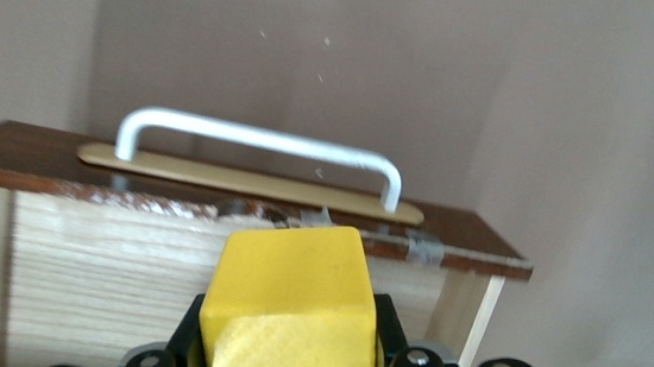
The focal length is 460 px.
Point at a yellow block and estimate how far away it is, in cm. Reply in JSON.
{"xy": [288, 330], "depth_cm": 12.2}
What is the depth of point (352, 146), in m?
0.42
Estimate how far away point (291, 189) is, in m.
0.27
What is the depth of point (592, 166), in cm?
45.9
